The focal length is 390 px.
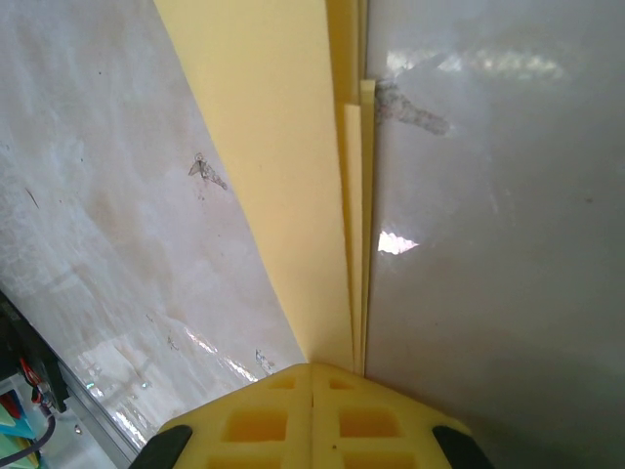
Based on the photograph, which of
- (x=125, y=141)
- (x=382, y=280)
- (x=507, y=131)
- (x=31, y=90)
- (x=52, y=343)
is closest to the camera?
(x=507, y=131)

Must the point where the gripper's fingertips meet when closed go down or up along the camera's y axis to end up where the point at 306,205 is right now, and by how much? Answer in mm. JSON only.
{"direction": "up", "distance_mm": 42}

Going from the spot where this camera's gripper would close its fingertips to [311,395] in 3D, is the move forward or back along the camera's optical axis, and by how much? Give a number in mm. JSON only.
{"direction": "back", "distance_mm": 19}

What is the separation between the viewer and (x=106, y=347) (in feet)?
0.68

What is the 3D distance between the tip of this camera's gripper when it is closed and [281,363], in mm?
12

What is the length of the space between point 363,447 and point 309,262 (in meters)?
0.04

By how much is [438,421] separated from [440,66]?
0.06 meters

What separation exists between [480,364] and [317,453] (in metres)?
0.03

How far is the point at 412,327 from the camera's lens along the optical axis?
70 millimetres

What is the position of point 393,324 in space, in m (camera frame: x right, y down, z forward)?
(0.015, 0.016, 0.073)

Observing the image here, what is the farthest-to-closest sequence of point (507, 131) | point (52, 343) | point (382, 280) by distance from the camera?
point (52, 343), point (382, 280), point (507, 131)

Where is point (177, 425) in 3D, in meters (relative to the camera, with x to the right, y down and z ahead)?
(-0.023, 0.031, 0.064)

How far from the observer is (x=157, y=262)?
13.0 cm

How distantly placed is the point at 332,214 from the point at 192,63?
0.157 ft

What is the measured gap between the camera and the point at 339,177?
0.07 m

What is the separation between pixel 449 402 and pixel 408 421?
1.0 centimetres

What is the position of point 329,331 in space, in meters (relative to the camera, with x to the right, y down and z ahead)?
(0.004, 0.020, 0.084)

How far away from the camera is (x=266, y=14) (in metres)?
0.07

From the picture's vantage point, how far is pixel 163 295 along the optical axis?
0.14 metres

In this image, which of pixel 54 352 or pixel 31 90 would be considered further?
pixel 54 352

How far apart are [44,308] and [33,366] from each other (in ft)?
0.41

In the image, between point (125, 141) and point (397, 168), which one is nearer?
point (397, 168)

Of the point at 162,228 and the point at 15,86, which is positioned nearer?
the point at 162,228

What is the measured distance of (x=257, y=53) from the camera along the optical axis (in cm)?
7.1

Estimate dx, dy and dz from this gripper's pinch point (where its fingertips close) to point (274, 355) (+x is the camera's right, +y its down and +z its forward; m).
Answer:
(-0.011, -0.004, 0.008)

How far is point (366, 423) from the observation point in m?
0.07

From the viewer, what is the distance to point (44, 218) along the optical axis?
0.663 ft
